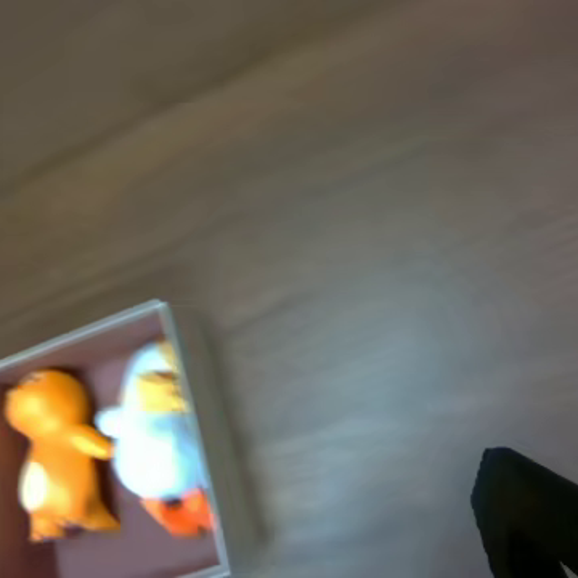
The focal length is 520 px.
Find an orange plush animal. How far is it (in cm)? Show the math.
Position in the image: (47, 400)
Edges: (48, 371), (74, 526)
Apparent size = sqrt((74 - 48)^2 + (526 - 371)^2) = 157 px
True size ≈ 13.0 cm
Depth = focal length * true size / apparent size = 520 * 13.0 / 157 = 43.1 cm
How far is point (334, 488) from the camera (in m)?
0.405
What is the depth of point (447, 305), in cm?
41.5
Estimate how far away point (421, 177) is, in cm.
45.3
